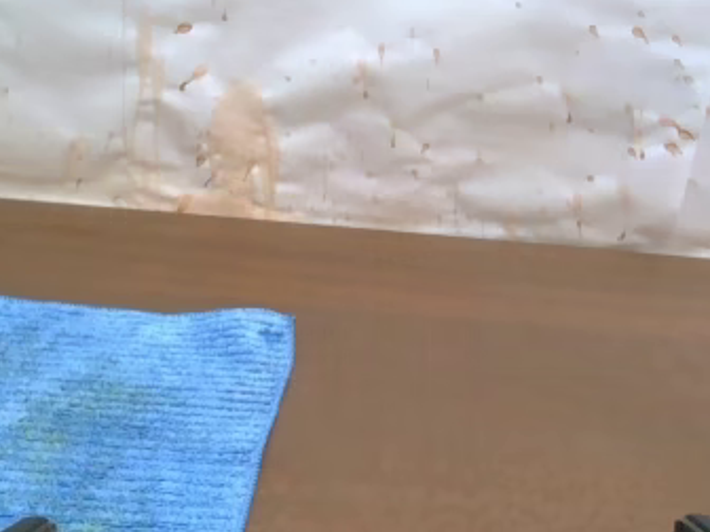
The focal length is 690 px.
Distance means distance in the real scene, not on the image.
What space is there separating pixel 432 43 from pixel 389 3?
46 millimetres

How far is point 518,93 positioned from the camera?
1.919 ft

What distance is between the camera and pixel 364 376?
420 millimetres

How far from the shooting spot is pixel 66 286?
493 mm

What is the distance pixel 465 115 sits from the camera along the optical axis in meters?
0.594

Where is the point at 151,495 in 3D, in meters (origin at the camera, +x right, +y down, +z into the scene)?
(-0.097, 0.109, 0.319)

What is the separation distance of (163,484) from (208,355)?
0.110 metres

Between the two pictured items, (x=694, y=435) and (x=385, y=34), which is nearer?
(x=694, y=435)

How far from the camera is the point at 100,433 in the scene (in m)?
0.354

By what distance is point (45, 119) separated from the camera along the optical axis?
606 millimetres

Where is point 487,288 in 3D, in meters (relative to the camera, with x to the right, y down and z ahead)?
(0.103, 0.018, 0.537)

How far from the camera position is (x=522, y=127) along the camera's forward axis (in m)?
0.596

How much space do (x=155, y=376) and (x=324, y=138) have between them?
28.5 centimetres

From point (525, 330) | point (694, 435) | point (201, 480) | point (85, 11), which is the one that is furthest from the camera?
point (85, 11)

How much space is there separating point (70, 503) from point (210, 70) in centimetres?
38.9

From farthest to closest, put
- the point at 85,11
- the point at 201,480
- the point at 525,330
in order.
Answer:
the point at 85,11 > the point at 525,330 > the point at 201,480

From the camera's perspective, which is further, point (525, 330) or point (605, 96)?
point (605, 96)

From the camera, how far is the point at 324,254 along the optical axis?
0.567m

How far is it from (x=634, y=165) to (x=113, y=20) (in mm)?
459

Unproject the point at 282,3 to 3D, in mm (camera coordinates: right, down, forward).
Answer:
(-59, -211, 564)

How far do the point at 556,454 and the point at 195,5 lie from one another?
0.442 meters

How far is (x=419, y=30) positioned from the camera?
569mm

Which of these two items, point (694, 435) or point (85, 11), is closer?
point (694, 435)
